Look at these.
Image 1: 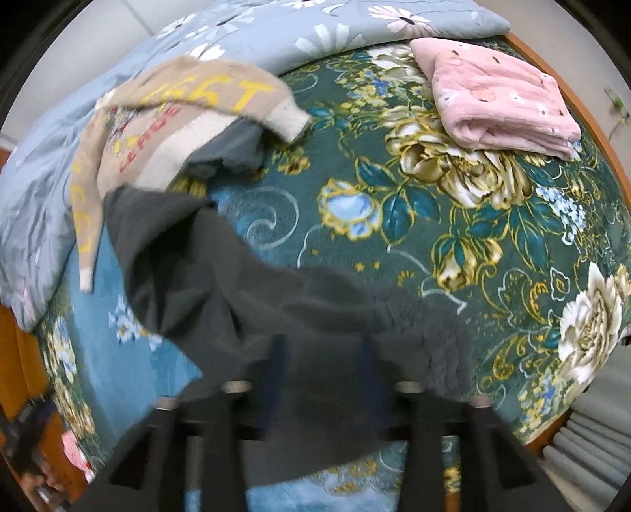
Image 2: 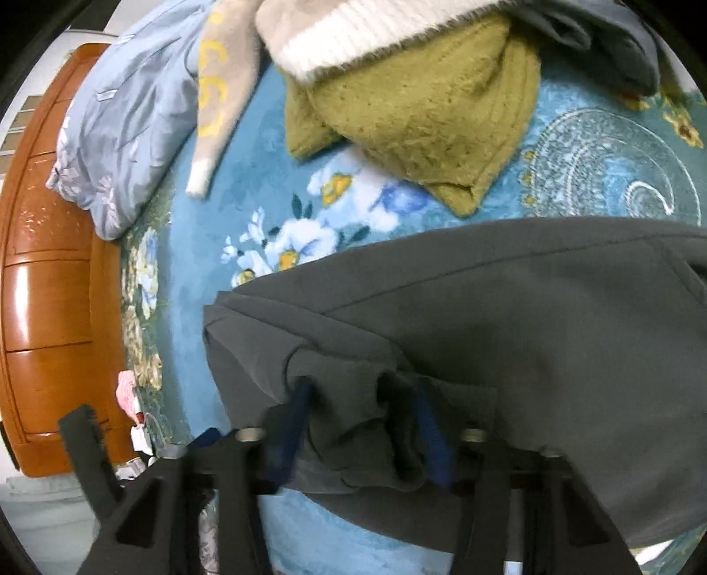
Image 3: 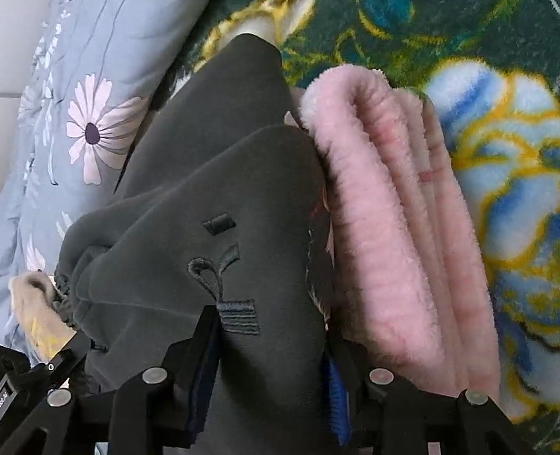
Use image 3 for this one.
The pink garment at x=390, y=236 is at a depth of 9.1 cm.
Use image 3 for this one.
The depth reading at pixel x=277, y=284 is 9.8 cm.
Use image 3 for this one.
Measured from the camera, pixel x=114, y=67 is 26.9 cm away.
